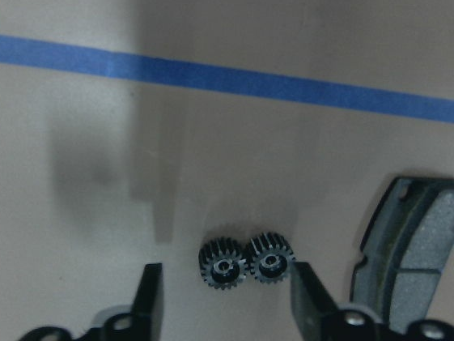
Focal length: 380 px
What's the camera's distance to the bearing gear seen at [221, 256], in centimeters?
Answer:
16.7 cm
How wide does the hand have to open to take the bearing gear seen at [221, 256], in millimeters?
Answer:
21 mm
